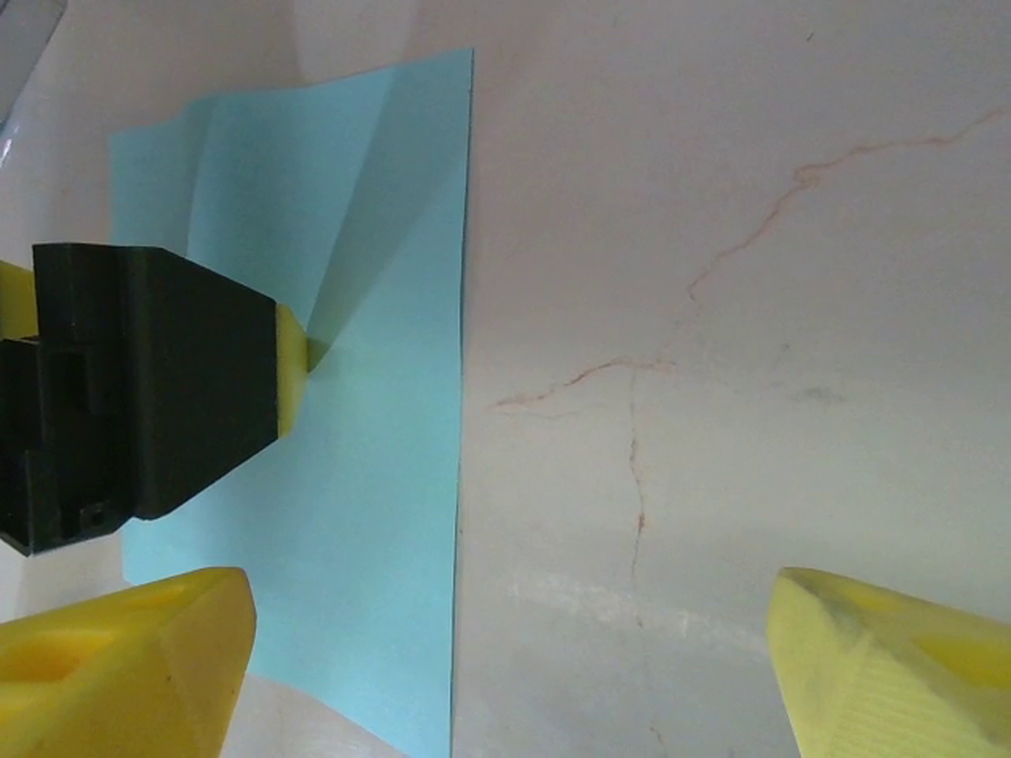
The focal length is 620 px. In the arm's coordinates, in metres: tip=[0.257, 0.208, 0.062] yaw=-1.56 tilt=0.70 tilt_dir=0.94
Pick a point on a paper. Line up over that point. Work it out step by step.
Paper: pixel (321, 196)
Where the gripper would land: (639, 520)
Gap right in the picture ≈ -0.101 m
Gap up in the picture ≈ 0.081 m
Picture right, in the arm's axes = (cos(yaw), sin(yaw)) = (cos(-1.56), sin(-1.56)) = (0.011, -1.000)
Picture up, in the arm's axes = (-sin(yaw), cos(yaw)) = (1.000, 0.011)
Move = gap right × picture right + gap up × picture up = -0.101 × (0.011, -1.000) + 0.081 × (1.000, 0.011) = (0.080, 0.102) m
Target = tip + move = (0.257, 0.208) + (0.080, 0.102) = (0.337, 0.310) m
Distance to move = √(0.080² + 0.102²) = 0.130 m
Lined up before the move (within 0.02 m)? 0.130 ≥ 0.02, so no
